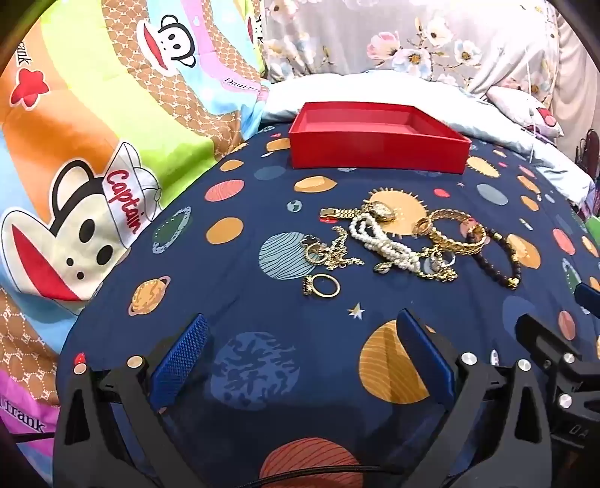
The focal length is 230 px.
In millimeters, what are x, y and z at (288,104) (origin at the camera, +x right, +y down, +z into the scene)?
(-27, -324, 468)

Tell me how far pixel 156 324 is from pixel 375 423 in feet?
0.50

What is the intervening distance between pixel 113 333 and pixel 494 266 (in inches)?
12.41

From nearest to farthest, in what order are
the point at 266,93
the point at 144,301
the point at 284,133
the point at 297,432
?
the point at 297,432
the point at 144,301
the point at 284,133
the point at 266,93

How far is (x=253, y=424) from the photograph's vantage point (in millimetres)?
88

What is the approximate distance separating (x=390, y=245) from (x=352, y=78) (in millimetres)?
1104

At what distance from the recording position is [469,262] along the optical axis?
15.1 cm

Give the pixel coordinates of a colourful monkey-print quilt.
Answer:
(93, 149)

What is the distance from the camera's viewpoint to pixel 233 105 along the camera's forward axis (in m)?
0.41

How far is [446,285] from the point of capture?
5.52 inches

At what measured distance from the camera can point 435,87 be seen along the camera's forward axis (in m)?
0.81

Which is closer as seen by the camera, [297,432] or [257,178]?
[297,432]

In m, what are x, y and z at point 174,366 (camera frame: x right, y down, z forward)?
(-0.051, 0.050, 0.074)

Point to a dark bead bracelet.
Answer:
(498, 258)

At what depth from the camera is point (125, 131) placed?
0.639ft

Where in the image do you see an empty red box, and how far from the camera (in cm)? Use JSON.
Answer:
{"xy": [379, 149], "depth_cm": 25.0}

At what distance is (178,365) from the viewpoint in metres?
0.08

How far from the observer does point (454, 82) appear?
2.655 ft

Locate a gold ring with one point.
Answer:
(324, 286)

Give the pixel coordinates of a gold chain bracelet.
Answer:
[454,233]

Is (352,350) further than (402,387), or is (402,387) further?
(352,350)

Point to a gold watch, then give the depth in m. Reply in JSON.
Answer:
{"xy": [379, 211], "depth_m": 0.192}

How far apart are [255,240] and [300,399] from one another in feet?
0.42
